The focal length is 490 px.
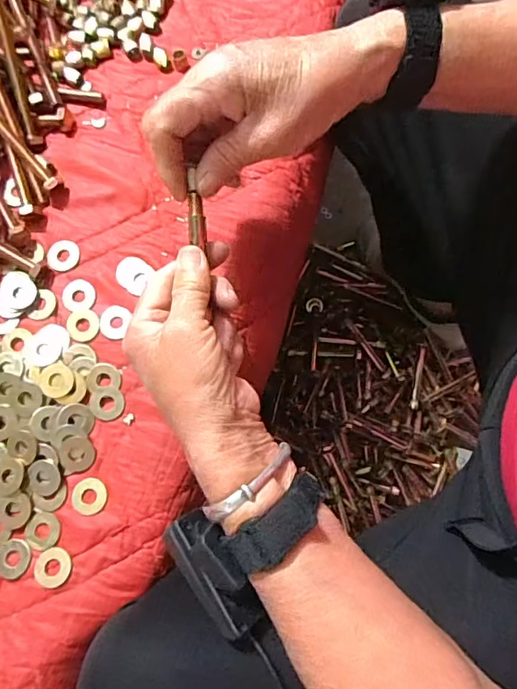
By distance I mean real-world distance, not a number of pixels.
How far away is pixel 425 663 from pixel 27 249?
37.7cm

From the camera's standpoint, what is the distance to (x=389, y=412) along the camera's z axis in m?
0.70

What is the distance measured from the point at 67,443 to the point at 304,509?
0.593 ft

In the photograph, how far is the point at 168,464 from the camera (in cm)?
34.1

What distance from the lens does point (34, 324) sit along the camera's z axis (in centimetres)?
36.2

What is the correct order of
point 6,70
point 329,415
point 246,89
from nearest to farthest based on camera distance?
point 246,89 < point 6,70 < point 329,415

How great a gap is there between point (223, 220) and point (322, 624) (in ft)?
0.91

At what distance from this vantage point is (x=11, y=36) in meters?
0.37

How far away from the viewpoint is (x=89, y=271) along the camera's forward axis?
373 mm

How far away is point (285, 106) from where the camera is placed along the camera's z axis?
25.6cm

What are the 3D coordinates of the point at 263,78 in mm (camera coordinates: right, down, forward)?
(3, -138, 251)

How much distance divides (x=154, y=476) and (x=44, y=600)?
105mm

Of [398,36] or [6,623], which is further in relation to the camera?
[6,623]

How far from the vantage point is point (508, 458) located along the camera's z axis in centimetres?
32.9

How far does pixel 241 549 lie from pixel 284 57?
256 mm

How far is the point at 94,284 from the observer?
37.1cm

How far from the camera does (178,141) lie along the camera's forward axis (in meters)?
0.27

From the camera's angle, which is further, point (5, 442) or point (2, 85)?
point (2, 85)

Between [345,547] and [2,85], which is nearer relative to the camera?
[345,547]

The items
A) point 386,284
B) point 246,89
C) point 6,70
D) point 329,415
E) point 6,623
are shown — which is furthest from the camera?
point 386,284

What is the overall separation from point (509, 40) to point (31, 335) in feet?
1.18

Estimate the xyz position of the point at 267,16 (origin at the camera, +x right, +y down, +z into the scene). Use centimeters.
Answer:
(0.7, -27.6, 40.9)

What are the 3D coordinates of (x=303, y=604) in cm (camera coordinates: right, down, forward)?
(2.2, 12.9, 24.2)
